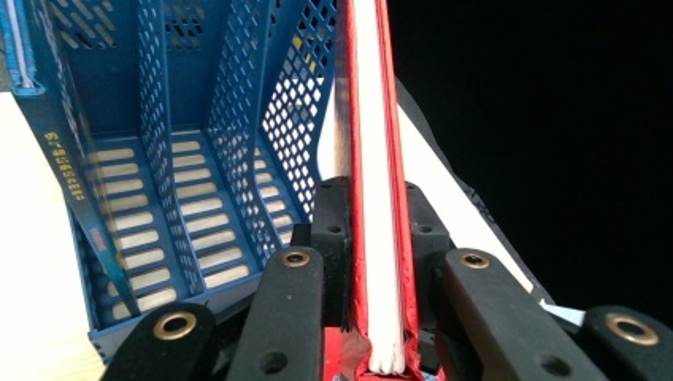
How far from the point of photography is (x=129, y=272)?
355 millimetres

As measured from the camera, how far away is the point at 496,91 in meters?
1.047

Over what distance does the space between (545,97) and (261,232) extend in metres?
0.866

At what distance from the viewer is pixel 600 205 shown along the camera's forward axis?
2.600 feet

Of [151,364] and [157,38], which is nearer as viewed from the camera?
[151,364]

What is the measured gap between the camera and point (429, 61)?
1.340 meters

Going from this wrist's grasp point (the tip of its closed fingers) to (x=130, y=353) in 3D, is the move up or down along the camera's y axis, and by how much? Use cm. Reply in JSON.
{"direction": "down", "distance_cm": 1.8}

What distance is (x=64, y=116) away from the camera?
0.471 ft

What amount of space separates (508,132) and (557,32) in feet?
0.924

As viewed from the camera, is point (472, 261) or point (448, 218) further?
point (448, 218)

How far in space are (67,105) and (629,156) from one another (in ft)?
3.111

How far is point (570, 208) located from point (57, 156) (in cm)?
100.9

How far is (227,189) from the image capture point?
0.452m

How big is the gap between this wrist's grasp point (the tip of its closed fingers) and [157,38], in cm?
24.8

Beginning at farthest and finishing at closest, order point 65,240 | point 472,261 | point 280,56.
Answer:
point 280,56 > point 65,240 > point 472,261

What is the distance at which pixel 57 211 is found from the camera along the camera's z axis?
14.25 inches

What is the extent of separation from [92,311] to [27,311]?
85 mm

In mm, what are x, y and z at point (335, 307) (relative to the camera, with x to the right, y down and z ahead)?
(0, 29, 85)

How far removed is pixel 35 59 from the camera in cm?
11.8

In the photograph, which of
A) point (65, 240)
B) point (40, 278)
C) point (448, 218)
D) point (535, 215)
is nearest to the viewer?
point (40, 278)

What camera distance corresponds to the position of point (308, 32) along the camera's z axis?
0.384 meters

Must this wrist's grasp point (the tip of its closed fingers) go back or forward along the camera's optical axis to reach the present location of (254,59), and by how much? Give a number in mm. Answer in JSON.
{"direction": "forward", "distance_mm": 207}

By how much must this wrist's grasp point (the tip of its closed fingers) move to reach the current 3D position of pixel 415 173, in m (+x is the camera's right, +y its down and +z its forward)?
(0.136, -0.038, 0.519)

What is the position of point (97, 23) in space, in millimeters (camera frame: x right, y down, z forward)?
(-217, -153, 312)

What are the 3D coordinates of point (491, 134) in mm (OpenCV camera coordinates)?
(489, -177, 1081)

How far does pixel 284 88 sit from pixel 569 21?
0.777m

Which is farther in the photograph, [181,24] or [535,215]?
[535,215]
